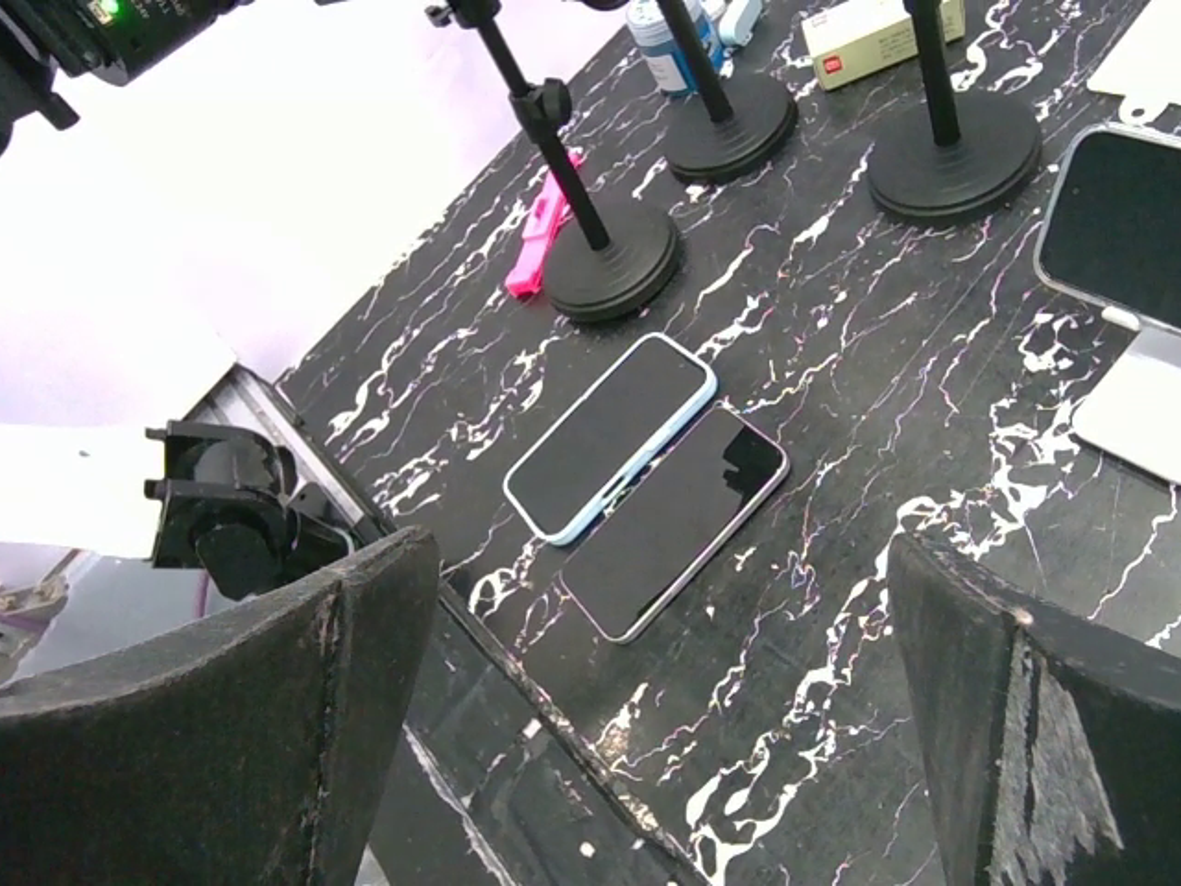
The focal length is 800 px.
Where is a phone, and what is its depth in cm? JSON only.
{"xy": [718, 475], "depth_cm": 47.5}
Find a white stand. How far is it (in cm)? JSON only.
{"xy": [1180, 395], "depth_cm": 38.8}
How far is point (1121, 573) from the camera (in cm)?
36.6
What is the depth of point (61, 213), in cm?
62.4
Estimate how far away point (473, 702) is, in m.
0.48
